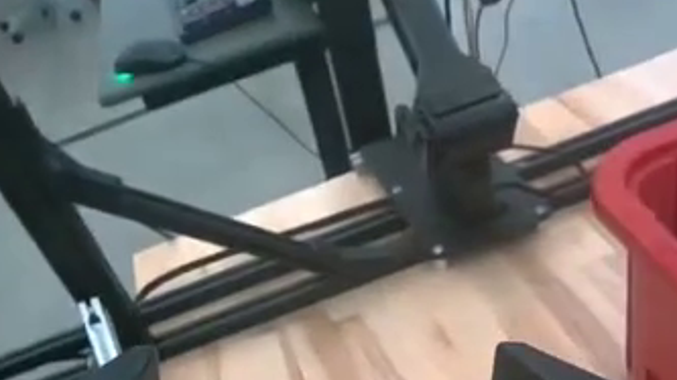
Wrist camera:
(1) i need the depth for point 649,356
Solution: 42.2 cm
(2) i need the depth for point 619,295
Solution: 58.8 cm
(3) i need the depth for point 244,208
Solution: 217.6 cm
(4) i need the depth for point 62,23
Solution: 407.4 cm
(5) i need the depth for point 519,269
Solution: 63.5 cm
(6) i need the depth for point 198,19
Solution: 105.9 cm
